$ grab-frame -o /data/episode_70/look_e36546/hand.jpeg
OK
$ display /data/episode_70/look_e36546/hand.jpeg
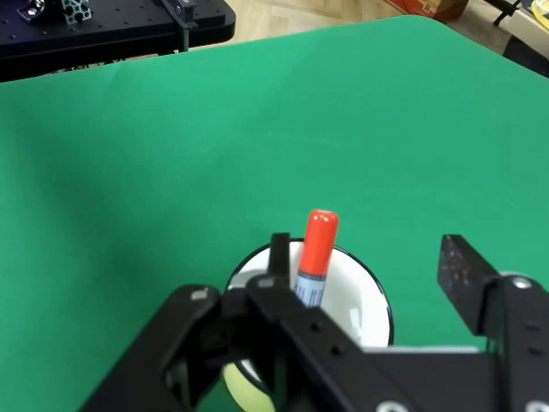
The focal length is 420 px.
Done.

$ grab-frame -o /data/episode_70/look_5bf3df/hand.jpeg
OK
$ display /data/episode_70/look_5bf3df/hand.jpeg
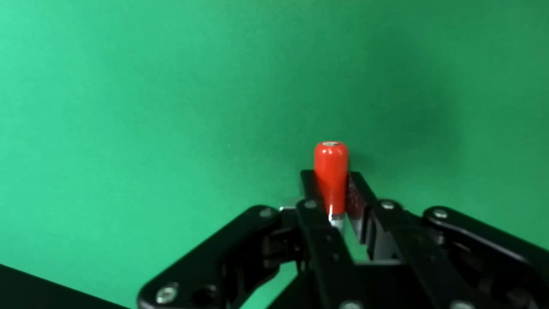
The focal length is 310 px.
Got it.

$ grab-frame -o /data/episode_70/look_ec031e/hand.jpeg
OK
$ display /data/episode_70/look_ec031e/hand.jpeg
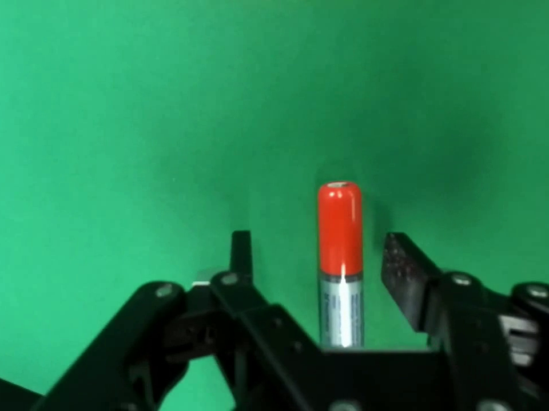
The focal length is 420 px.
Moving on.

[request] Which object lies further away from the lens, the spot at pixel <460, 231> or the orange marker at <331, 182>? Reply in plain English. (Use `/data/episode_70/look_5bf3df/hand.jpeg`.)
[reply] Between the spot at pixel <460, 231> and the orange marker at <331, 182>, the more distant from the lens is the orange marker at <331, 182>.
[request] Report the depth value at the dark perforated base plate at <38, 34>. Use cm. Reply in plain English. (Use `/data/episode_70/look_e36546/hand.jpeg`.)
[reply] The distance from the camera to the dark perforated base plate at <38, 34> is 46.3 centimeters.
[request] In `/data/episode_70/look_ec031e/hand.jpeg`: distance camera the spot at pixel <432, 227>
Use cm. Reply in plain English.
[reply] From the lens, the spot at pixel <432, 227> is about 18.3 centimeters away.
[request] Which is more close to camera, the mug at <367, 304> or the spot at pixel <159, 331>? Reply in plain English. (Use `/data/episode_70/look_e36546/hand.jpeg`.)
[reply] Looking at the mug at <367, 304> and the spot at pixel <159, 331>, what sits nearer the lens is the spot at pixel <159, 331>.
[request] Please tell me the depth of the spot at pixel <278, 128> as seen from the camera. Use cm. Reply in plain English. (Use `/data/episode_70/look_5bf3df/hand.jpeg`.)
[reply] Along the camera's viewing axis, the spot at pixel <278, 128> is 17.4 centimeters out.
